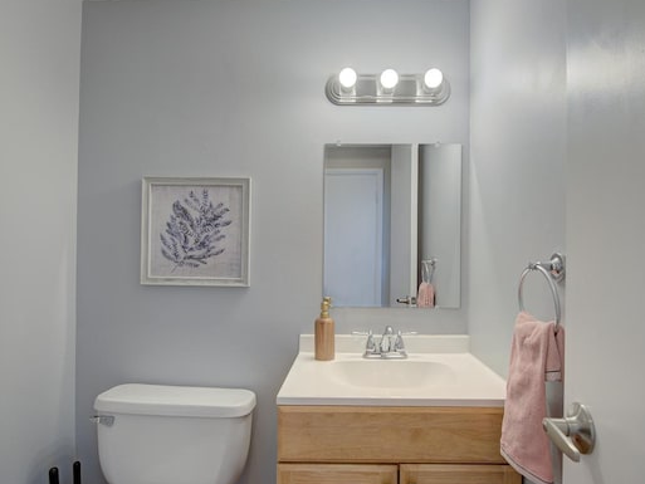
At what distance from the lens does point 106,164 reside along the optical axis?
1916 millimetres

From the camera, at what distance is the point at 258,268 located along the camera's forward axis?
186cm

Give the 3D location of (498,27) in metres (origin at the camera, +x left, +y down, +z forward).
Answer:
(-0.60, -0.73, 1.49)

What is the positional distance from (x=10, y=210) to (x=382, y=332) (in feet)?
4.71

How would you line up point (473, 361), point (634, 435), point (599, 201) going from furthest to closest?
point (473, 361) > point (599, 201) > point (634, 435)

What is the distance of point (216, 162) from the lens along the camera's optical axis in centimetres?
189

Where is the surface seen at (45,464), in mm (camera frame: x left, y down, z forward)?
(1059, 855, 1706)

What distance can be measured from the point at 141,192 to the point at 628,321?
5.96 ft

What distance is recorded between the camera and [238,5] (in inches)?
74.9

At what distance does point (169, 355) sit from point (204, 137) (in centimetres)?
93

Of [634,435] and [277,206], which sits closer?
[634,435]

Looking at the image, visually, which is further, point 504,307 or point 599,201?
point 504,307

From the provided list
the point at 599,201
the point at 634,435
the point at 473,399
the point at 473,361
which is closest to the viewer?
the point at 634,435

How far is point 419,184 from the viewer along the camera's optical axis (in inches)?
72.0

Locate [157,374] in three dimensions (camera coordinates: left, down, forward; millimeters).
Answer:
(692, 558, 1865)

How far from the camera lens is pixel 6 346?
1515mm

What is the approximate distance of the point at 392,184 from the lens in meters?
1.84

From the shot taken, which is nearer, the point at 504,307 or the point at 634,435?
the point at 634,435

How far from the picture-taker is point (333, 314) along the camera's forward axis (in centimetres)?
185

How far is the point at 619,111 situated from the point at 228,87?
1623 millimetres

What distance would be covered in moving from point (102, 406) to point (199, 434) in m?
0.37

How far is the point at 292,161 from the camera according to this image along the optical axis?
1.87m

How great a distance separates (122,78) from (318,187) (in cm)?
95
